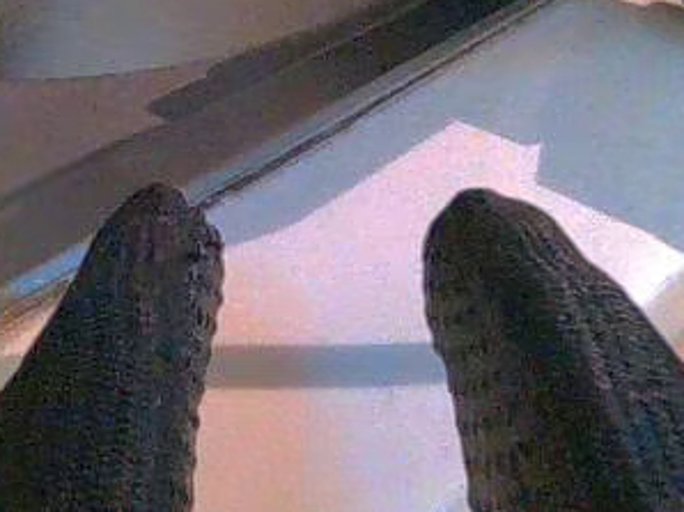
**The point at (125, 253): less than 0.06 m from camera? Write 1 for yes and 0 for no.**
0

**Is the camera closer to the point at (136, 363) than to the point at (322, 453)? Write 1 for yes and 0 for no.**
1

**From the camera, how far is the point at (161, 281) in meters? Just the number.**
0.083

